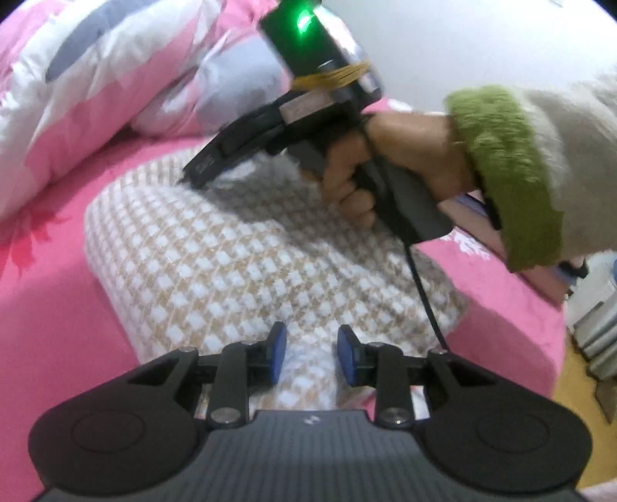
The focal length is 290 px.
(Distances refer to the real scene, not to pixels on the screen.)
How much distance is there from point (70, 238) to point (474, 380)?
1.177ft

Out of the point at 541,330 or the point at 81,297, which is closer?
the point at 81,297

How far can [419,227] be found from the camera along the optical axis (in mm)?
156

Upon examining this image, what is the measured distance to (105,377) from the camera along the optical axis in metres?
0.17

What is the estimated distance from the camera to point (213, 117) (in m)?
0.33

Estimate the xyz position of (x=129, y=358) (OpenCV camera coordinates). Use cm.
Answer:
(-14.2, 7.4, 18.5)

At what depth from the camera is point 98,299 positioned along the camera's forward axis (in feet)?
0.69

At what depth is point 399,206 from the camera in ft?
0.51

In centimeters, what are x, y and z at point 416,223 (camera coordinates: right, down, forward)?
(5.9, -2.3, 15.5)

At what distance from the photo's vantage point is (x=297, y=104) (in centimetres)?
14.3

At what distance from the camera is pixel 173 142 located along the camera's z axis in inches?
13.24

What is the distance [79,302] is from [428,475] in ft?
0.94

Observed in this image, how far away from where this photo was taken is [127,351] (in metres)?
0.19

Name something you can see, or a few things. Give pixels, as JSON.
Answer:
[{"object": "green-cuffed sleeve", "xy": [501, 174]}, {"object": "pink bed sheet", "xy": [46, 317]}, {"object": "folded beige-and-white checked garment", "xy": [239, 263]}]

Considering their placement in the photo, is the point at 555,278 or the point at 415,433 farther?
the point at 555,278

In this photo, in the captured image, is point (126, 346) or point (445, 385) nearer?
point (445, 385)

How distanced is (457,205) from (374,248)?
0.888ft

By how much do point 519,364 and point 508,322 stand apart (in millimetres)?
58
